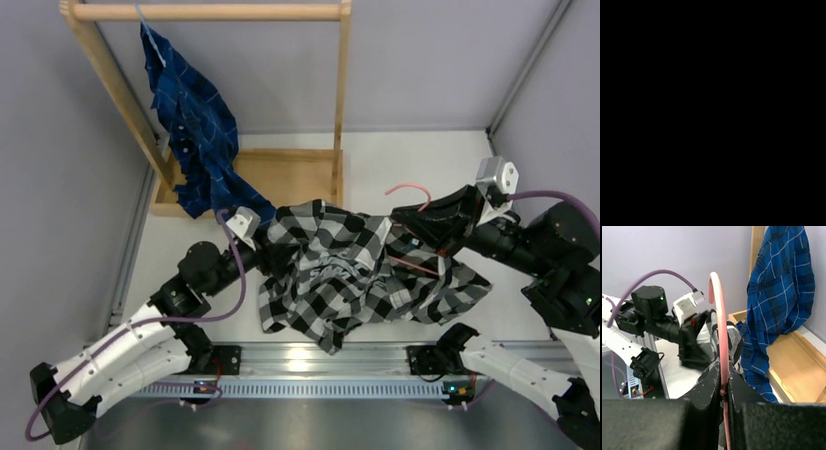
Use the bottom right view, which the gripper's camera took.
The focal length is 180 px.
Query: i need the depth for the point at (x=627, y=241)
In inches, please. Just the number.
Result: 26.4
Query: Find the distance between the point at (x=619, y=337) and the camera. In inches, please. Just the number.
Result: 23.4
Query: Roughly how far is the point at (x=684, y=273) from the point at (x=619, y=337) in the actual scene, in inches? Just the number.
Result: 15.4
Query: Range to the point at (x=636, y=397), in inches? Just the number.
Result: 26.0
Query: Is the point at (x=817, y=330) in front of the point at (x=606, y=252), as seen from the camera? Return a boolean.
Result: False
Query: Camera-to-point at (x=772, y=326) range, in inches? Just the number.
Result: 28.5
